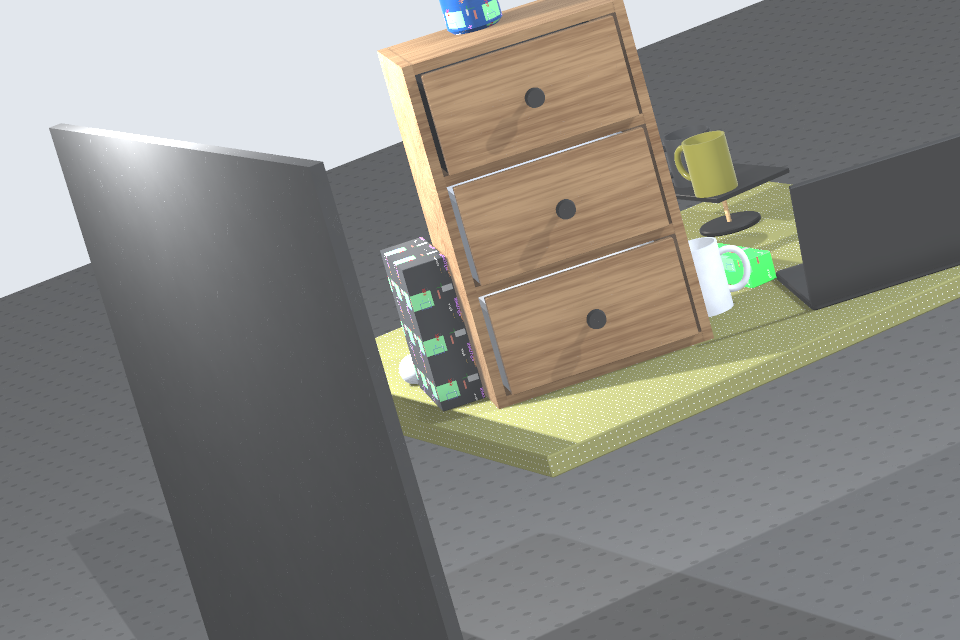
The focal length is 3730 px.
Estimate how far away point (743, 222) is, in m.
5.636
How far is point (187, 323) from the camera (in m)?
5.144
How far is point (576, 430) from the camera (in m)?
4.873
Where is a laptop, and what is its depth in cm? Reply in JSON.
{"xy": [876, 224], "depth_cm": 505.3}
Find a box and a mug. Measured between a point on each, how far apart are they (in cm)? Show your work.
Box: pixel (433, 323), depth ≈ 510.0 cm
Mug: pixel (707, 164), depth ≈ 554.6 cm
Difference across the image ≈ 46.6 cm
Depth difference = 554.6 − 510.0 = 44.6 cm
Distance = √(difference across the image² + depth difference²) = √(46.6² + 44.6²) = 64.5 cm
